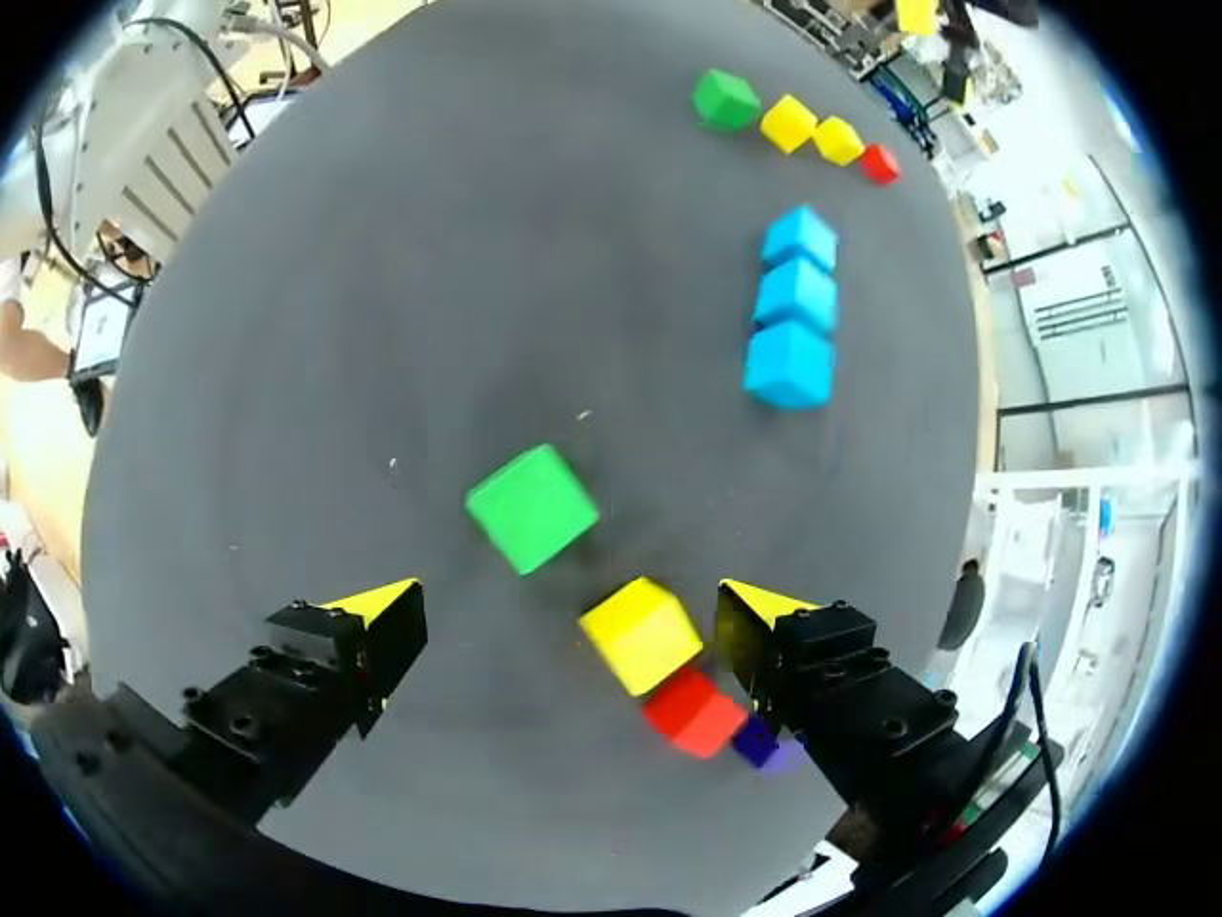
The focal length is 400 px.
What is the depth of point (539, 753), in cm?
14.7
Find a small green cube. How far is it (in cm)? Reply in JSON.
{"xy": [533, 507], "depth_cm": 12.2}
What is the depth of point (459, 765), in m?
0.136
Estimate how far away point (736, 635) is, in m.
0.088
